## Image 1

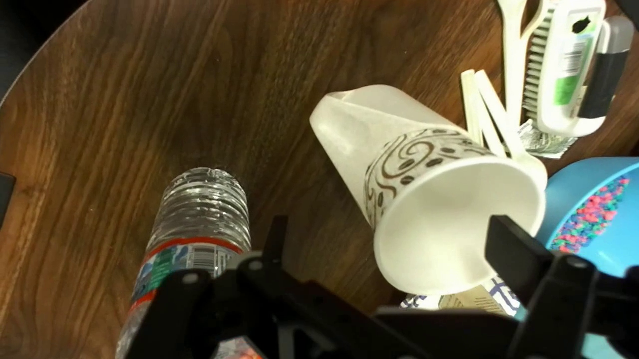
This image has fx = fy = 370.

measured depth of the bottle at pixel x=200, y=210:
9.1 in.
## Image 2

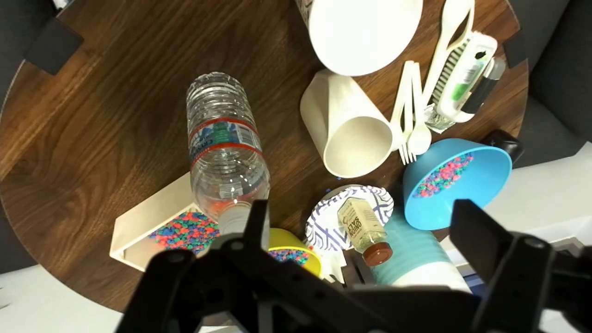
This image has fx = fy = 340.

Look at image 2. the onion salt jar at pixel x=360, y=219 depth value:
20.5 in.
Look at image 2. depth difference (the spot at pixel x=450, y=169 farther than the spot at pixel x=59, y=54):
10.0 in.
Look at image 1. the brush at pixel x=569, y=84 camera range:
11.5 in.
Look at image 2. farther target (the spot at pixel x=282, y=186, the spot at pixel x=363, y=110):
The spot at pixel x=282, y=186.
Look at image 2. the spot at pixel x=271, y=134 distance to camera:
17.4 in.
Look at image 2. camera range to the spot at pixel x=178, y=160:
17.0 in.
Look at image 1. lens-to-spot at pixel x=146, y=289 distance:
6.9 in.
